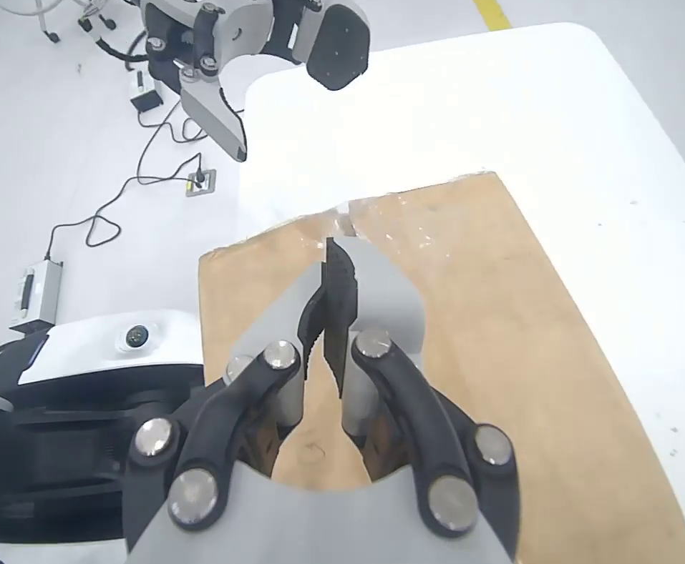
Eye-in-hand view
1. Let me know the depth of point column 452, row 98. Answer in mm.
513 mm
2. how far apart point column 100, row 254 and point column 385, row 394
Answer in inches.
56.8 in
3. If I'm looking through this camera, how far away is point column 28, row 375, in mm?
697 mm
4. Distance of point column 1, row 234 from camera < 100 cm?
no
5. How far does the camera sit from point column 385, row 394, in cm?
7.8 cm
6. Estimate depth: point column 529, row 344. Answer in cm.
20.5 cm
